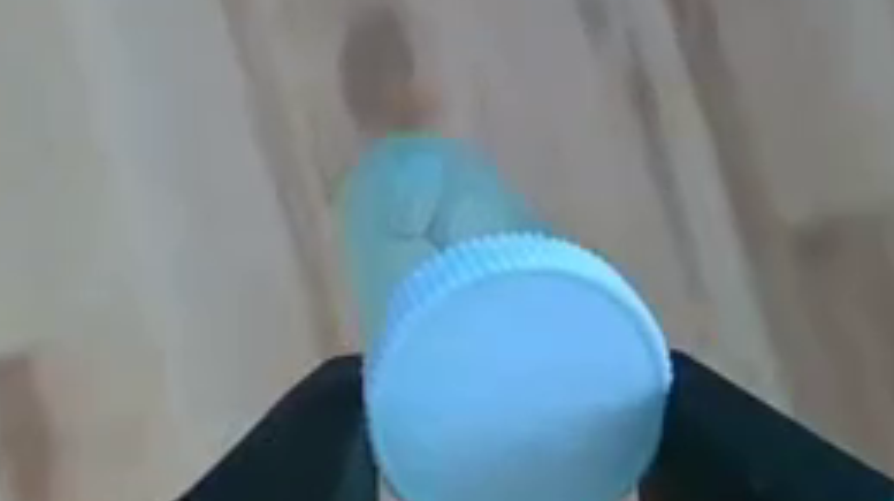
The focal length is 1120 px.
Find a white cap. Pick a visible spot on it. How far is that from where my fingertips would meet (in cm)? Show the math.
Where the fingertips would meet: at (516, 400), depth ≈ 10.9 cm
White cap: at (519, 350), depth ≈ 8.9 cm
Forward = object depth - fingertip depth = 8.9 - 10.9 = -2.0 cm
Right of the fingertips ≈ -0.2 cm
Down from the fingertips ≈ -0.7 cm
Total distance = √(forward² + right² + down²) = √((-2.0)² + (-0.2)² + (-0.7)²) = 2.1 cm
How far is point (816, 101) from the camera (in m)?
0.232
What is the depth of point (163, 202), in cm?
25.6
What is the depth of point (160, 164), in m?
0.256
